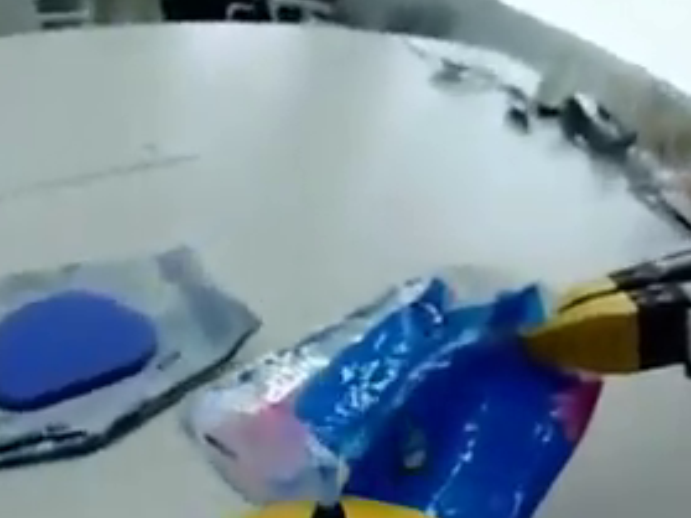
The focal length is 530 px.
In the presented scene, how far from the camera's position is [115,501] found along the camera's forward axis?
0.711 feet

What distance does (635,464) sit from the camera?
1.068 feet

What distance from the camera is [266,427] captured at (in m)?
0.147

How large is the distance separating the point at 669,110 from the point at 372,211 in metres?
1.225

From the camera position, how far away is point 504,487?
163 millimetres

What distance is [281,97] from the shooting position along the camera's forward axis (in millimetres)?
731

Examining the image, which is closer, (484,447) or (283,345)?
(484,447)

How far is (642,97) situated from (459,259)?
1158mm

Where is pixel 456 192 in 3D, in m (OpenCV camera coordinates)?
(0.134, -0.080, 0.617)

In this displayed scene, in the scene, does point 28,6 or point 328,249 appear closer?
point 328,249

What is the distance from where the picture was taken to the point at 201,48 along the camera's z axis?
867 mm

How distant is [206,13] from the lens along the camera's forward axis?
230.6 cm

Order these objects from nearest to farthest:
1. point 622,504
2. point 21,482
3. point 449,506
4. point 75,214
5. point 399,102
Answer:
point 449,506
point 21,482
point 622,504
point 75,214
point 399,102

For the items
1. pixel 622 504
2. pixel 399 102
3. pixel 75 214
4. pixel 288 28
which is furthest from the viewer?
pixel 288 28

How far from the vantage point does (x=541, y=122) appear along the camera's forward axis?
105.8 centimetres

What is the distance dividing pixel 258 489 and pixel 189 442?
0.468 ft

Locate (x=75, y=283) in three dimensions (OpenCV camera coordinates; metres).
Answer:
(-0.175, 0.015, 0.310)

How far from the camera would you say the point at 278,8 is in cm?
235.3

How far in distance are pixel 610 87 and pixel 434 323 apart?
1486 mm

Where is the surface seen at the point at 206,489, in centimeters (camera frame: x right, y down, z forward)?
(-6.9, 11.5, 23.9)

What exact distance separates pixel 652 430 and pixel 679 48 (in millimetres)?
2061

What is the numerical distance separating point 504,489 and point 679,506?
25.9cm

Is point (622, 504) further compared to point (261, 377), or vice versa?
point (622, 504)
